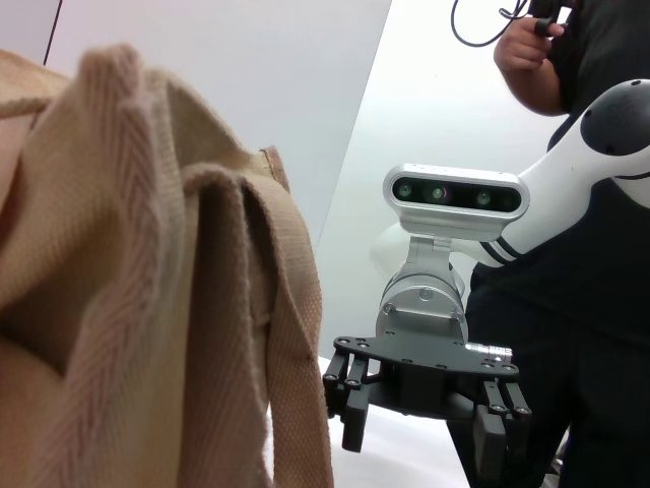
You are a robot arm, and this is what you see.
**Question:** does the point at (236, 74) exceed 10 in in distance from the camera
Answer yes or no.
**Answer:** Yes

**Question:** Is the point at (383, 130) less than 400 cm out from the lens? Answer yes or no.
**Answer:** Yes

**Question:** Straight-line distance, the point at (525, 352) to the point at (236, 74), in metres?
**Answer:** 0.616 m

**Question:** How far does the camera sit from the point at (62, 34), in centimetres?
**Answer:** 77.6 cm

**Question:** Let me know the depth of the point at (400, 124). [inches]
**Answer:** 83.3 in

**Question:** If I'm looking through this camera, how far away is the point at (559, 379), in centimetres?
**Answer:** 96.6 cm

